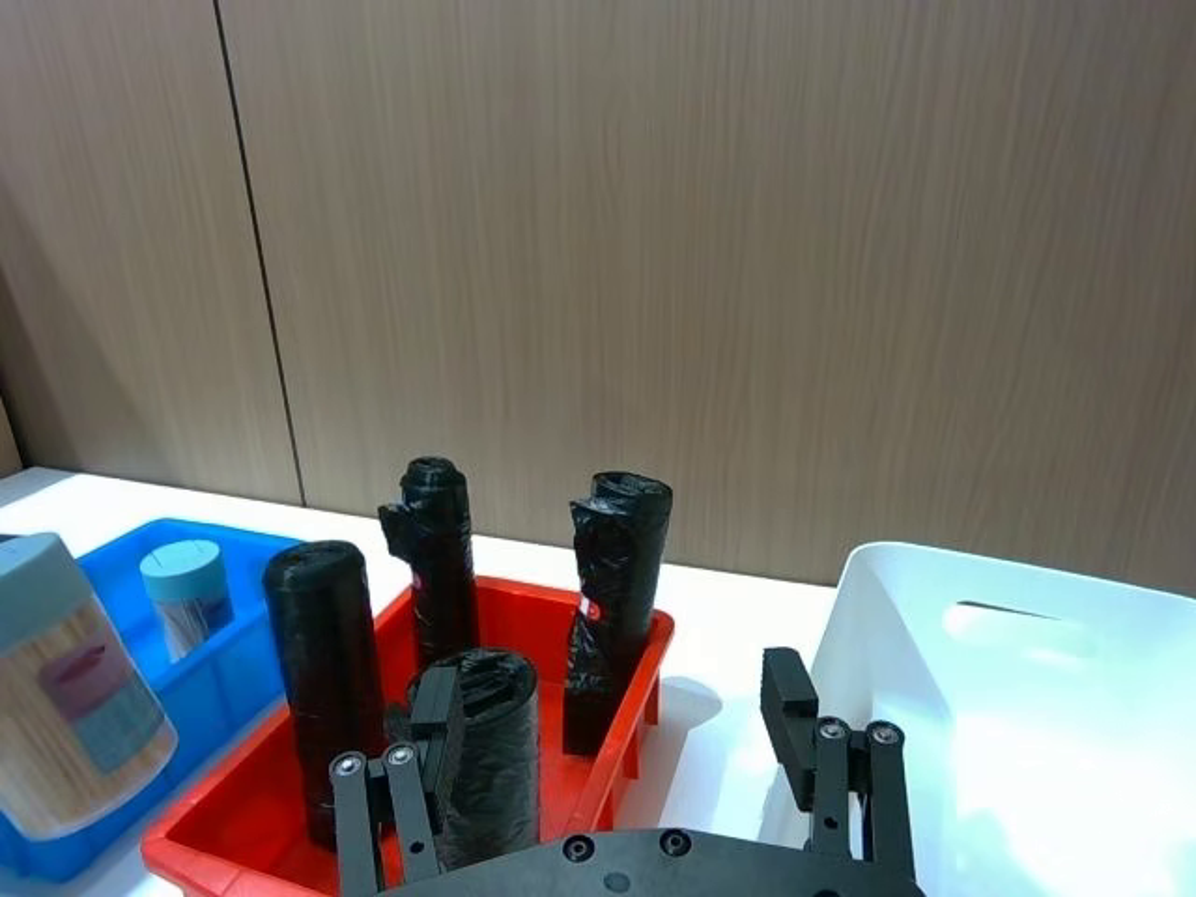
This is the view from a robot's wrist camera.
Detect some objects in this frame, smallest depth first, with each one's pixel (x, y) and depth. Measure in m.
toothpick container: [83, 731], 0.213 m
black plastic bag roll: [492, 810], 0.252 m
black plastic bag roll: [318, 597], 0.326 m
red plastic bin: [240, 832], 0.345 m
black plastic bag roll: [621, 529], 0.398 m
blue plastic bin: [208, 696], 0.429 m
white plastic bin: [1047, 718], 0.429 m
black plastic bag roll: [428, 527], 0.433 m
toothpick container: [185, 583], 0.479 m

